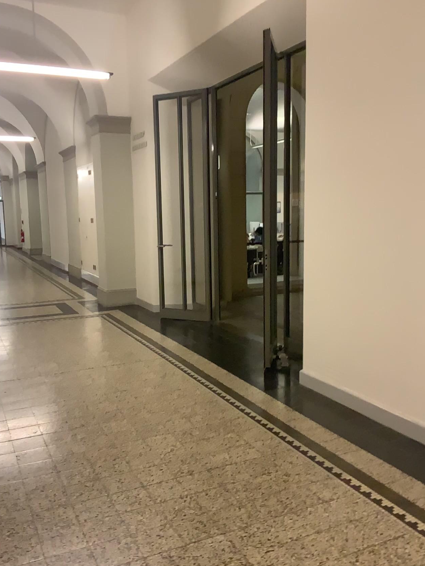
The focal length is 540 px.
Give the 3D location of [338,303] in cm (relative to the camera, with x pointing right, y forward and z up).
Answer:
(99, 424, -16)

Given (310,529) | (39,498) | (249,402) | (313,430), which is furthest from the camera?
(249,402)

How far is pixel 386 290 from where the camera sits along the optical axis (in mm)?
3763

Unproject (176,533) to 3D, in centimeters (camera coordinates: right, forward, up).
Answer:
(-17, 257, -119)

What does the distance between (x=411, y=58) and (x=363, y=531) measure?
9.07 feet

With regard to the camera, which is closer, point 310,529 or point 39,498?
point 310,529

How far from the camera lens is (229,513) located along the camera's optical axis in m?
2.73

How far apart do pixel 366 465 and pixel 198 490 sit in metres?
1.02

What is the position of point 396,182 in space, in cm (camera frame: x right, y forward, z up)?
(123, 359, 67)

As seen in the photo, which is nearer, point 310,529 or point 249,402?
point 310,529

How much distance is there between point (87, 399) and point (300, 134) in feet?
9.29

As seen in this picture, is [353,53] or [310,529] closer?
[310,529]

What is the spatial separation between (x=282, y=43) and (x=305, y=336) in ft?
8.31

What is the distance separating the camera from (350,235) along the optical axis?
4050mm

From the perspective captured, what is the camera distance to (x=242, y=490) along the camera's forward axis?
9.67ft

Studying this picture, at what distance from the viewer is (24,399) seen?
171 inches

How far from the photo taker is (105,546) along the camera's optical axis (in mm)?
2476

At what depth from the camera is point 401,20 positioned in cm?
342

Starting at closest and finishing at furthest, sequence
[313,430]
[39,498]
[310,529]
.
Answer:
[310,529]
[39,498]
[313,430]

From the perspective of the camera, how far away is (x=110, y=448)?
11.4 feet

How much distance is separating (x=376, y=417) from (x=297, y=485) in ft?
3.76

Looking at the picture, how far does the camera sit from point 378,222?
3.78 metres

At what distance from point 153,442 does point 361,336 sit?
67.2 inches
